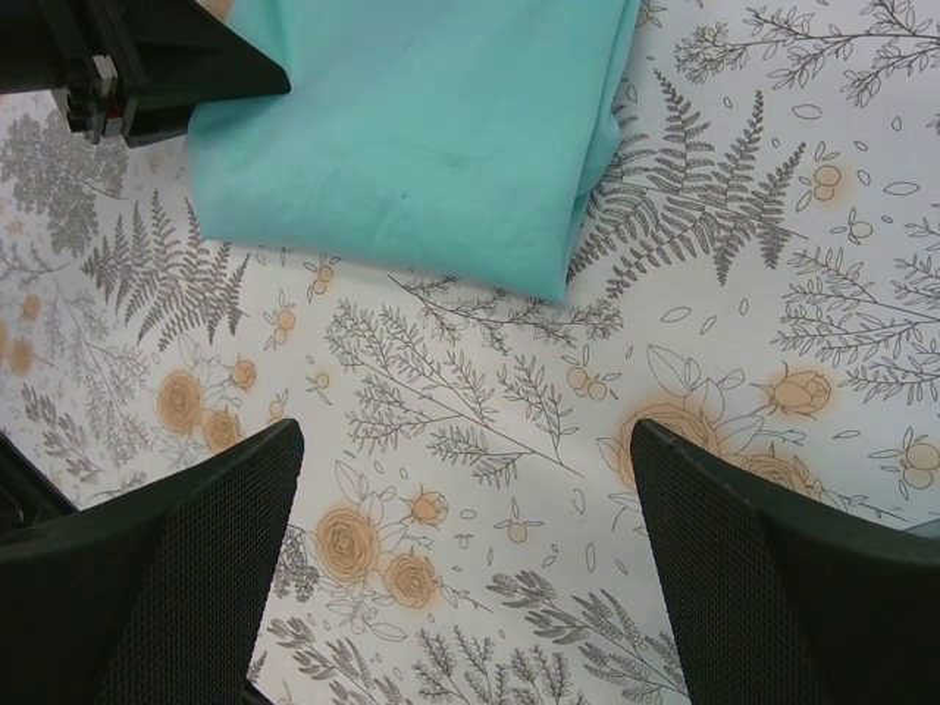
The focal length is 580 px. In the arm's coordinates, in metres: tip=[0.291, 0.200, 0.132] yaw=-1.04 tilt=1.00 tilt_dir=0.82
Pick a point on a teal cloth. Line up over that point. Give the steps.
Teal cloth: at (442, 138)
Spot straight below the gripper: (579, 418)
Gap right in the picture ≈ -0.049 m
Gap up in the picture ≈ 0.122 m
Picture right, in the arm's axes = (cos(yaw), sin(yaw)) = (cos(-1.04), sin(-1.04)) = (0.506, -0.862)
Picture up, in the arm's axes = (-sin(yaw), cos(yaw)) = (0.862, 0.506)
Move = gap right * picture right + gap up * picture up = -0.049 * (0.506, -0.862) + 0.122 * (0.862, 0.506) = (0.080, 0.104) m
Goal = tip + move = (0.291, 0.200) + (0.080, 0.104) = (0.371, 0.304) m
Length of the move = sqrt(0.080^2 + 0.104^2) = 0.131 m
Lined up to begin with (within 0.02 m)? 0.131 >= 0.02, so no
